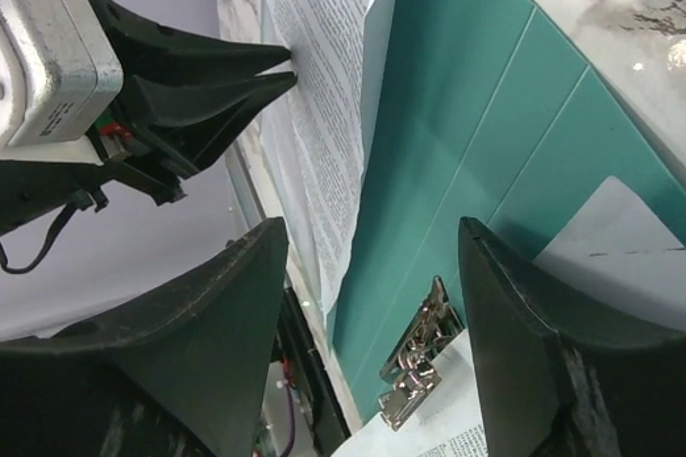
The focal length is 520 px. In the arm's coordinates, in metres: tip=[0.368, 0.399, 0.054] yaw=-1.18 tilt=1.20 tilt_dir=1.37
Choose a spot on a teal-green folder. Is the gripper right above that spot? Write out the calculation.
Teal-green folder: pixel (501, 128)
Spot straight below the gripper: (470, 204)
Error right in the picture ≈ 0.015 m
Error up in the picture ≈ 0.028 m
Picture right, in the arm's axes = (cos(yaw), sin(yaw)) = (cos(-1.18), sin(-1.18)) = (0.381, -0.925)
Picture up, in the arm's axes = (-sin(yaw), cos(yaw)) = (0.925, 0.381)
Move = error right × picture right + error up × picture up = 0.015 × (0.381, -0.925) + 0.028 × (0.925, 0.381) = (0.032, -0.003) m
Goal = tip + move = (0.368, 0.399) + (0.032, -0.003) = (0.400, 0.396) m
Distance to move = √(0.032² + (-0.003)²) = 0.032 m
Lined up (within 0.02 m)? 0.032 ≥ 0.02, so no
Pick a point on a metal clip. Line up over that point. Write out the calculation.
Metal clip: pixel (436, 323)
Spot straight below the gripper: (470, 204)
Error right in the picture ≈ -0.011 m
Error up in the picture ≈ -0.051 m
Picture right, in the arm's axes = (cos(yaw), sin(yaw)) = (cos(-1.18), sin(-1.18)) = (0.381, -0.925)
Picture up, in the arm's axes = (-sin(yaw), cos(yaw)) = (0.925, 0.381)
Move = error right × picture right + error up × picture up = -0.011 × (0.381, -0.925) + (-0.051) × (0.925, 0.381) = (-0.051, -0.009) m
Goal = tip + move = (0.368, 0.399) + (-0.051, -0.009) = (0.317, 0.390) m
Distance to move = √((-0.051)² + (-0.009)²) = 0.052 m
Lined up before the move (within 0.02 m)? 0.052 ≥ 0.02, so no
